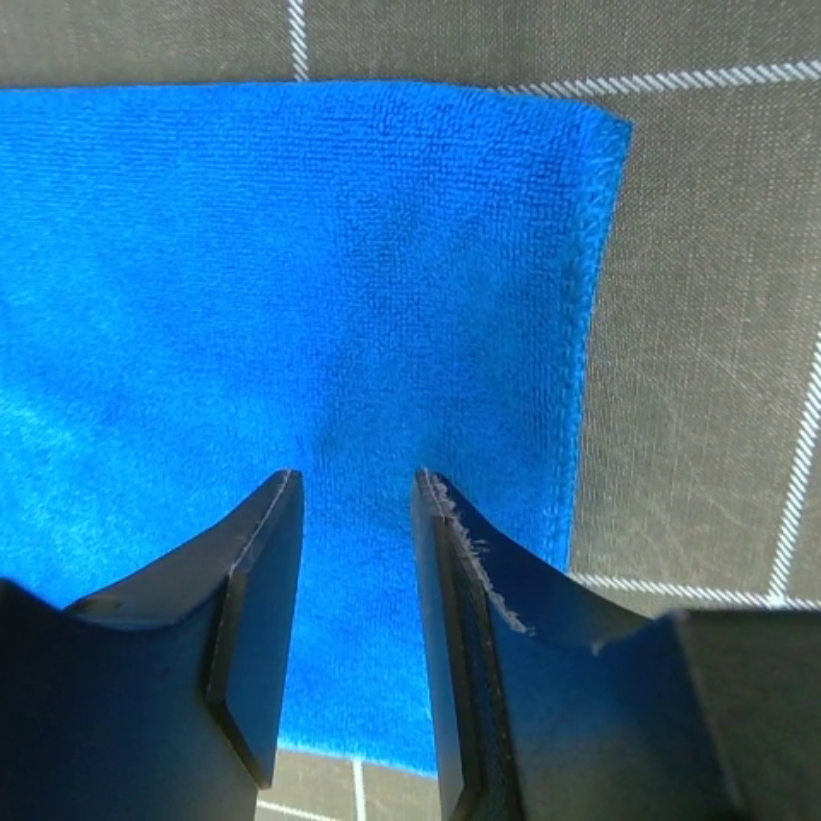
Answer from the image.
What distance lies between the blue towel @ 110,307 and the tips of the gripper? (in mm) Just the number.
77
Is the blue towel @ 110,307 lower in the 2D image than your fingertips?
no
